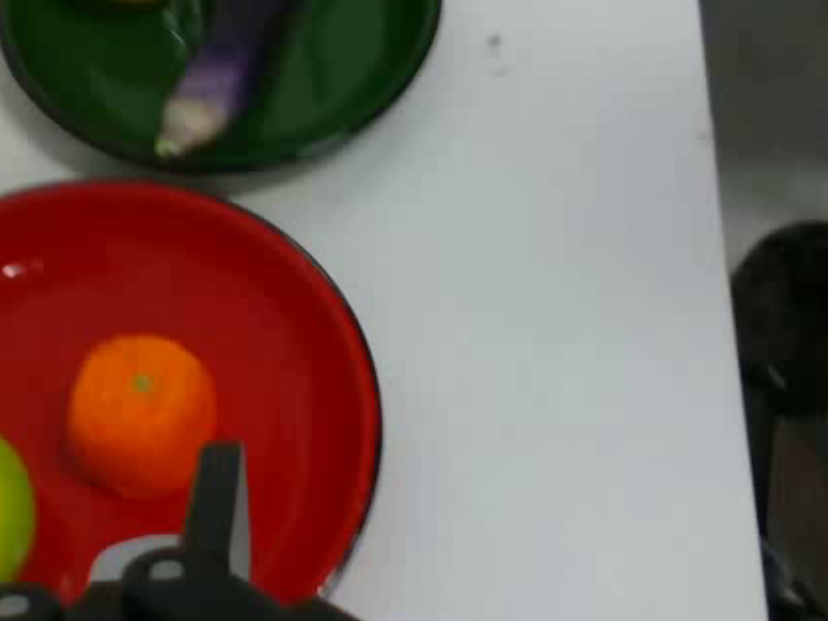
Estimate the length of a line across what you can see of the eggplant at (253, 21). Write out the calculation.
Actual span ≈ 3.4 cm
Edges: (215, 7), (279, 32)
Span in the image = √((279 − 215)² + (32 − 7)²) = 69 px
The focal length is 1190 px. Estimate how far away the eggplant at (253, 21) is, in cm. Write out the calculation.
Distance from the camera = focal length × actual span ÷ span in the image = 1190 × 3.4 ÷ 69 = 58.6 cm
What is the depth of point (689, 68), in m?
0.614
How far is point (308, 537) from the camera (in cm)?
49.0
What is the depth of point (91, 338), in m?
0.538
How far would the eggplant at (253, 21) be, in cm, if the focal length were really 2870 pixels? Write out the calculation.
Distance from the camera = focal length × actual span ÷ span in the image = 2870 × 3.4 ÷ 69 = 141.4 cm
